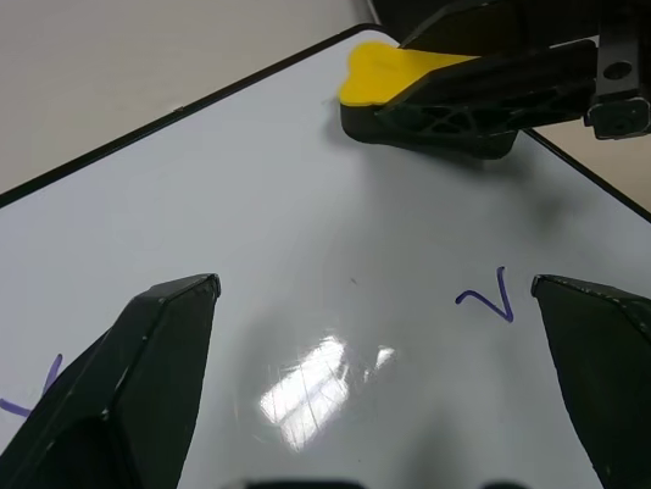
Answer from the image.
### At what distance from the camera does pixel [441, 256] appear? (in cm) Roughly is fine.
17 centimetres

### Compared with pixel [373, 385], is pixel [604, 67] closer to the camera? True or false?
true

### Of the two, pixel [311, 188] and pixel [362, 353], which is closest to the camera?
pixel [362, 353]

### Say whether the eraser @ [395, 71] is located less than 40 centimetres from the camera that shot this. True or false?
true

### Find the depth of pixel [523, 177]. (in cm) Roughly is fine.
20 centimetres

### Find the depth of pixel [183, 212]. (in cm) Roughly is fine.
16 centimetres

